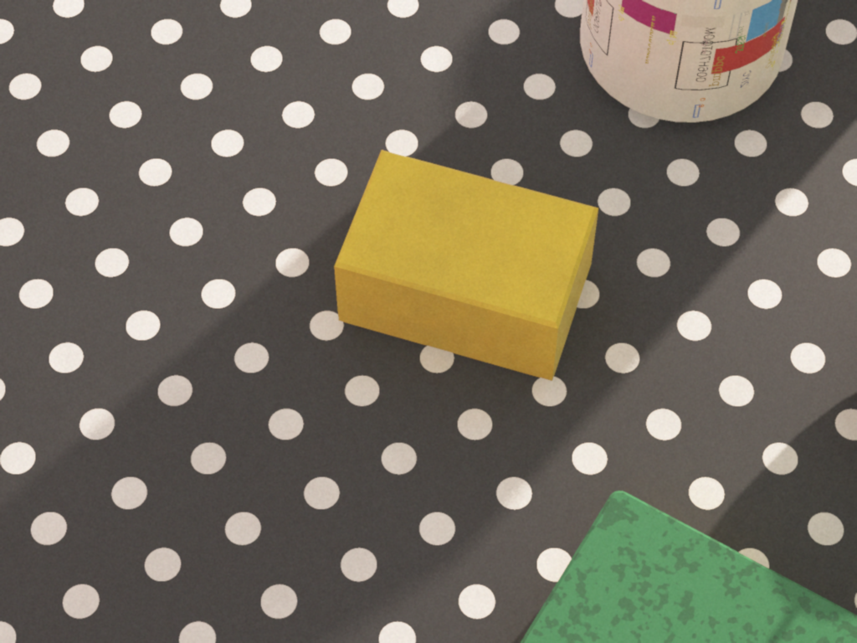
Operator: Would point column 654, row 214 be more than 30 centimeters from the camera in this shot? Write 1 for yes and 0 for no.
Robot: 1
Operator: I wonder if point column 644, row 602 is further away from the camera than point column 637, row 73. Write 1 for yes and 0 for no.
Robot: 0
Operator: how far is it point column 644, row 602 to the block located at column 465, row 264
Robot: It comes to 11.0 centimeters.
Operator: What's the depth of the block located at column 465, row 264 in this frame?
Robot: The camera is 57.6 centimeters from the block located at column 465, row 264.
Operator: Depth of point column 583, row 182 from the viewer?
Robot: The depth is 63.0 centimeters.
Operator: What's the distance from my viewpoint to point column 429, row 324?
Robot: Roughly 58.8 centimeters from the viewpoint.
